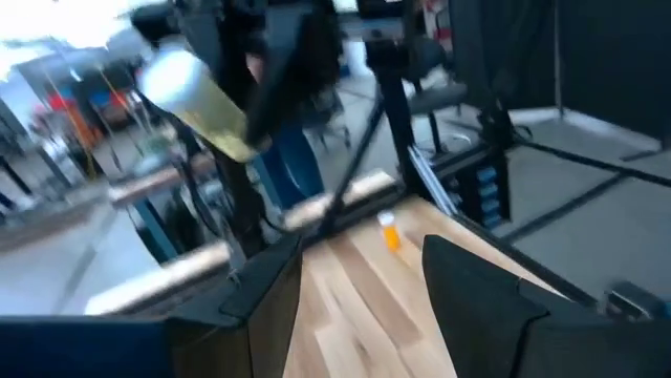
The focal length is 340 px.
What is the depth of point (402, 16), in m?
0.206
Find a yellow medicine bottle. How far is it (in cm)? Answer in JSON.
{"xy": [385, 216], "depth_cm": 60.9}
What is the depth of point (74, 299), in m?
2.420
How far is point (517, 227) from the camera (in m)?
1.823
